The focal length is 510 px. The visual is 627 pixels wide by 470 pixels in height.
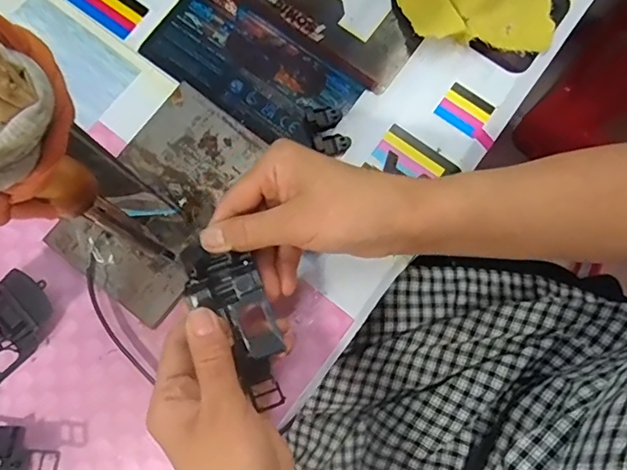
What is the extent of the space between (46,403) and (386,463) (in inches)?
10.75

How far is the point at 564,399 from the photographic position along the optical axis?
37.4cm

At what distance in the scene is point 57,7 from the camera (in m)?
0.39

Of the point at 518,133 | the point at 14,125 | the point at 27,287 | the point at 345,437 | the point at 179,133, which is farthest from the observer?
the point at 518,133

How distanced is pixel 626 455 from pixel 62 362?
33.4cm

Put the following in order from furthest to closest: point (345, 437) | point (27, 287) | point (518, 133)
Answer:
1. point (518, 133)
2. point (345, 437)
3. point (27, 287)

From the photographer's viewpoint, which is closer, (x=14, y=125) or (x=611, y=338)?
(x=14, y=125)

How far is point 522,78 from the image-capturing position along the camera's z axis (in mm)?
387

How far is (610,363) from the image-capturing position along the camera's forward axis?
0.38 metres

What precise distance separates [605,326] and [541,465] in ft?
0.48

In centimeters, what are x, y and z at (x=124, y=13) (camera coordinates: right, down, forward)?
(-14.4, -16.9, 39.1)

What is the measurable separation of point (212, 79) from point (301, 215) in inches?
6.27

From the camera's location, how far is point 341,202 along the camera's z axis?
0.930 feet

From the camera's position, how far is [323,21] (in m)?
0.39

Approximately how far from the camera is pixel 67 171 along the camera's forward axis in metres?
0.18

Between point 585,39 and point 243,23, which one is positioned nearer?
point 243,23

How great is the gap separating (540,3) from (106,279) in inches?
14.93

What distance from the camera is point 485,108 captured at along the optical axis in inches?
15.15

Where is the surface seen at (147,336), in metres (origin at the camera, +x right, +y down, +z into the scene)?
(-0.115, 0.070, 0.355)

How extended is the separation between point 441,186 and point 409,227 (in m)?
0.03

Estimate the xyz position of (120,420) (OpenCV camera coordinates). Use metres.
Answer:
(-0.128, 0.122, 0.340)

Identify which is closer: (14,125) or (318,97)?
(14,125)

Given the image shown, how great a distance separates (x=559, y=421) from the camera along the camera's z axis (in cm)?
34.6
